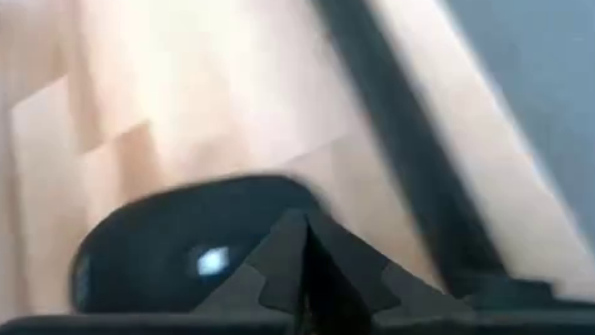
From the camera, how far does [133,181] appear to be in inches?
8.02

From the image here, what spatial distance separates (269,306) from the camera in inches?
2.32

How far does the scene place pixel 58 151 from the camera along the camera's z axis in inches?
9.05

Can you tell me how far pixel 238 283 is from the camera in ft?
0.215

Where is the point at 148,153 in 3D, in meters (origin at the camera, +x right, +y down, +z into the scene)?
(-0.077, -0.007, 0.205)

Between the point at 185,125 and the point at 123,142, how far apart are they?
39 mm

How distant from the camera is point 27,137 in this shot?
9.52 inches

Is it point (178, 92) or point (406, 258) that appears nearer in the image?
point (406, 258)

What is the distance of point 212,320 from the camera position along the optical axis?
0.034 metres

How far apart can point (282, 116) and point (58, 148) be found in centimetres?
14.1

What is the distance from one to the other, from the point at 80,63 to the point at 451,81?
0.210 m

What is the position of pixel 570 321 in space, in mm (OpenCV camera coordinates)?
(23, 13, 36)

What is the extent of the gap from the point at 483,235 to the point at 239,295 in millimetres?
113

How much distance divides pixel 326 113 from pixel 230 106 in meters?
0.048

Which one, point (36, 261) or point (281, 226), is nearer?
point (281, 226)

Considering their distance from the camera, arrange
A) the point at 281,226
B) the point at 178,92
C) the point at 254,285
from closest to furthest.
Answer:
the point at 254,285 → the point at 281,226 → the point at 178,92

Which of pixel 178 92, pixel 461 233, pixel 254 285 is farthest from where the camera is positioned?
pixel 178 92

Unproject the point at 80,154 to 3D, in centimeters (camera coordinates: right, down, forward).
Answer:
(-12.3, -0.7, 22.3)

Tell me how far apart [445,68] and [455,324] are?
14.5cm

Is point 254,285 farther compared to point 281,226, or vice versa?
point 281,226

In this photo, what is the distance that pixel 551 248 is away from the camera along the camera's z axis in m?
0.141

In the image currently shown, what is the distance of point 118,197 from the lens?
205 mm

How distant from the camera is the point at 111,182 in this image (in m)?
0.209
